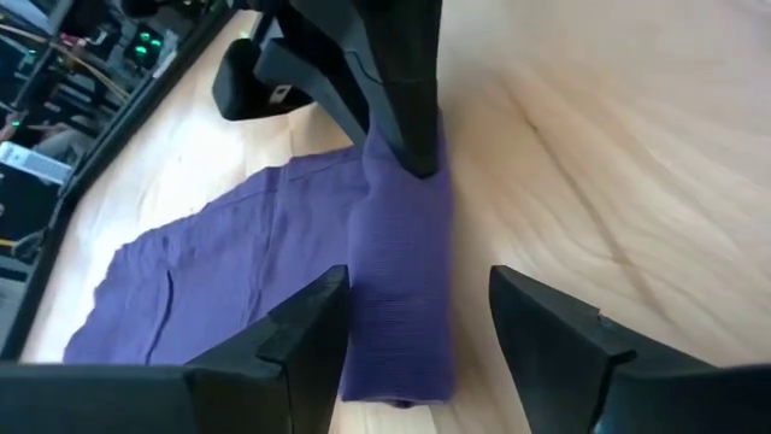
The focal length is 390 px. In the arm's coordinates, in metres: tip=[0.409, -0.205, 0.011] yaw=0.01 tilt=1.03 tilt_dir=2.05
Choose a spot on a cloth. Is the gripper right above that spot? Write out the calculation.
Cloth: at (333, 210)
Where the gripper would land: (449, 301)
Offset right in the picture ≈ -0.069 m
Offset up in the picture ≈ 0.065 m
Picture right, in the arm's axes = (cos(yaw), sin(yaw)) = (cos(0.01), sin(0.01)) = (1.000, 0.010)
Picture up, in the arm's axes = (-sin(yaw), cos(yaw)) = (-0.010, 1.000)
Move = offset right * picture right + offset up * picture up = -0.069 * (1.000, 0.010) + 0.065 * (-0.010, 1.000) = (-0.070, 0.064) m
Target = tip + move = (0.409, -0.205) + (-0.070, 0.064) = (0.339, -0.141) m
Distance to move = sqrt((-0.070)^2 + 0.064^2) = 0.095 m
Lined up (within 0.02 m)? 0.095 >= 0.02, so no
